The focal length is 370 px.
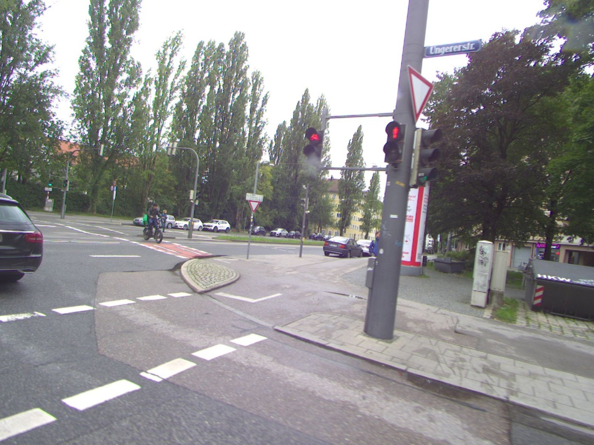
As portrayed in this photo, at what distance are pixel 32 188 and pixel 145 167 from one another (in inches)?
522

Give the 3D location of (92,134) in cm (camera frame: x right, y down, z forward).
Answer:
(-2109, -878, 3779)

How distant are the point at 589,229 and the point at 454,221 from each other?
11401 millimetres

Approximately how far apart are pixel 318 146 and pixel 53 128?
1569 inches

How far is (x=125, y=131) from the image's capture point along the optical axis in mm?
39726

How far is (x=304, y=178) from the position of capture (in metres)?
72.6

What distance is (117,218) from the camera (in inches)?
1609

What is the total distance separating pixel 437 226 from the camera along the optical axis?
22318mm

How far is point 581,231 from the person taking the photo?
23762 millimetres

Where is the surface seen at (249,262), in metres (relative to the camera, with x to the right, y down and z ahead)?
(-1.83, 1.48, 14.07)

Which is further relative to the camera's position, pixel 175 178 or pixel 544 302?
pixel 175 178

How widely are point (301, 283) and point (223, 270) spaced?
2220mm

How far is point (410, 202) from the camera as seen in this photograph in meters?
5.69

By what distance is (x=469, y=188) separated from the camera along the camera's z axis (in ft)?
59.1

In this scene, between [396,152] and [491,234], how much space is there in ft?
47.5

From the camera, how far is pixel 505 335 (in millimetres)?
6760

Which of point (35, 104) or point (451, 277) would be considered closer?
point (451, 277)

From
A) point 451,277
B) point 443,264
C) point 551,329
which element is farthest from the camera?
point 443,264

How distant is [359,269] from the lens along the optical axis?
53.1ft

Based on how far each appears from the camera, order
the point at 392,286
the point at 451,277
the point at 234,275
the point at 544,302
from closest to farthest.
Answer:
1. the point at 392,286
2. the point at 234,275
3. the point at 544,302
4. the point at 451,277

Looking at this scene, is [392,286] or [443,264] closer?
[392,286]

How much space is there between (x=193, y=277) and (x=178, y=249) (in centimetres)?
706

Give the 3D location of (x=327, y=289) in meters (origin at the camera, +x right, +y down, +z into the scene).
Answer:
(0.80, 1.70, 9.54)
